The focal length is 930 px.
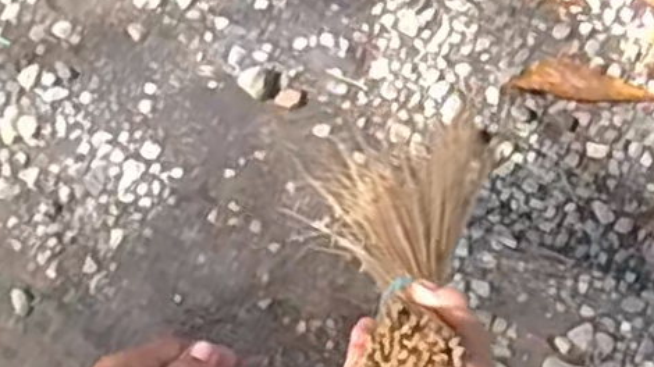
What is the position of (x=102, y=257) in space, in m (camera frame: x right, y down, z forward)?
(-0.304, 0.102, 1.380)

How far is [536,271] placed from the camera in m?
1.274

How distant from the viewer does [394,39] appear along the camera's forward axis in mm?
1395

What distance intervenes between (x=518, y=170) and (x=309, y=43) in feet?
1.205

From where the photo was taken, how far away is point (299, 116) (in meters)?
1.392

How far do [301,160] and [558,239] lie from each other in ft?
1.266

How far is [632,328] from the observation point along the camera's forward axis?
48.50 inches

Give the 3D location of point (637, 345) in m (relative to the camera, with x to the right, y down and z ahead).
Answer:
(0.423, 0.223, 1.226)

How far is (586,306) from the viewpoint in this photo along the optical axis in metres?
1.250

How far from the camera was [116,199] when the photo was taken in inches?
55.06

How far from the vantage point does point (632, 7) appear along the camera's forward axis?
4.421ft

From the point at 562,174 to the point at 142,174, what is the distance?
60.3 cm

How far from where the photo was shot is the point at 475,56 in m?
1.369

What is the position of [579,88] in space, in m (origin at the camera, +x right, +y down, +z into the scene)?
(0.370, -0.140, 1.323)

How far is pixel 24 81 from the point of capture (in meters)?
1.460
